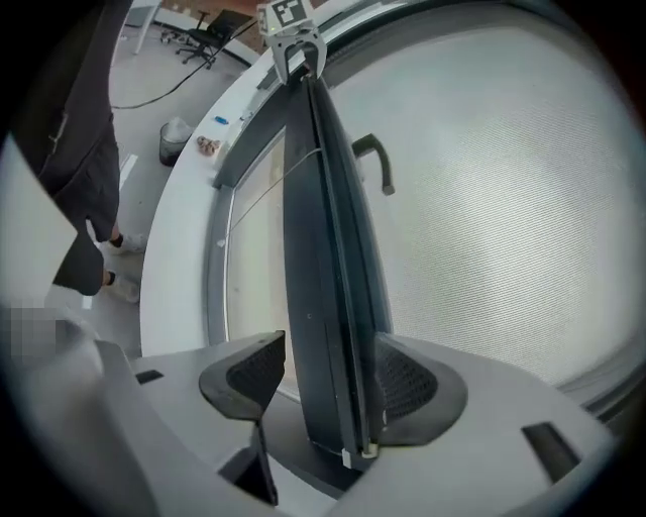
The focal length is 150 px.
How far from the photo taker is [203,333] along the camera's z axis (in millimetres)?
519

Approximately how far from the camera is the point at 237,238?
58.7 cm

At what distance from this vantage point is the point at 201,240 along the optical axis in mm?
606

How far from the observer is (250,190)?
580 mm

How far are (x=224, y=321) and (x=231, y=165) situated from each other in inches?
27.80

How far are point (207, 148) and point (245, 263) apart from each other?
0.74 metres

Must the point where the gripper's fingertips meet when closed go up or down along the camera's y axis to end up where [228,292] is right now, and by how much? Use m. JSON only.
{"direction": "down", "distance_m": 0.095}

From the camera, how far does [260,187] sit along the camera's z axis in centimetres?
53.1

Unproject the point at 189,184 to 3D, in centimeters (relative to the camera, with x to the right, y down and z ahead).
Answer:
(-69.9, -38.2, 59.5)

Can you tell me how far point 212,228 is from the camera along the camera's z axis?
0.64 meters

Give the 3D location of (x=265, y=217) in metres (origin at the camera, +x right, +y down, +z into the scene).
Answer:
(-0.190, -0.132, 0.477)

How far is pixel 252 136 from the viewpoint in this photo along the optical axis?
48.1cm

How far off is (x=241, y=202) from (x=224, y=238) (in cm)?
18.5

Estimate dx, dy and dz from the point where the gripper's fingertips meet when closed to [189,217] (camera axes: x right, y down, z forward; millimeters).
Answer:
(-640, -247, 477)

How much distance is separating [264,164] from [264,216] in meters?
0.26

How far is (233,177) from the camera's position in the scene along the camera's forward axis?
645 millimetres

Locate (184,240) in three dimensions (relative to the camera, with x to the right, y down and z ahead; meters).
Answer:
(-0.639, -0.077, 0.554)

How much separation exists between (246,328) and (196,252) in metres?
0.43

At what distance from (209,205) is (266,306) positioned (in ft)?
2.08

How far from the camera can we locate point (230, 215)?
2.166 feet

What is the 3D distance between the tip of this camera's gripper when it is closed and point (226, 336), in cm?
65.5
